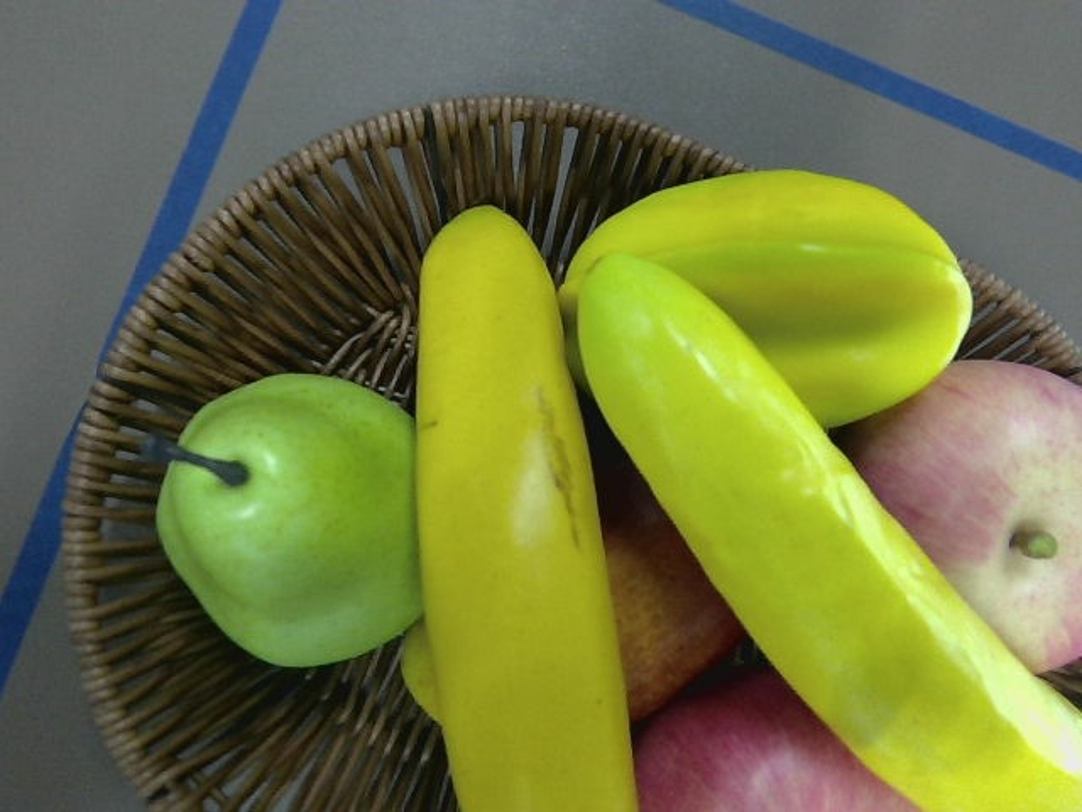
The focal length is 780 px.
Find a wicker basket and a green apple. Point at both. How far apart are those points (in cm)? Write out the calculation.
Wicker basket: at (295, 278), depth ≈ 22.9 cm
Green apple: at (288, 528), depth ≈ 16.2 cm
Difference in the image plane ≈ 6.6 cm
Depth difference = 22.9 − 16.2 = 6.7 cm
Straight-line distance = √(difference in the image plane² + depth difference²) = √(6.6² + 6.7²) = 9.4 cm
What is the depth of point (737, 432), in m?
0.16
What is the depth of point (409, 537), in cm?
18.4
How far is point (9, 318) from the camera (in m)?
0.23
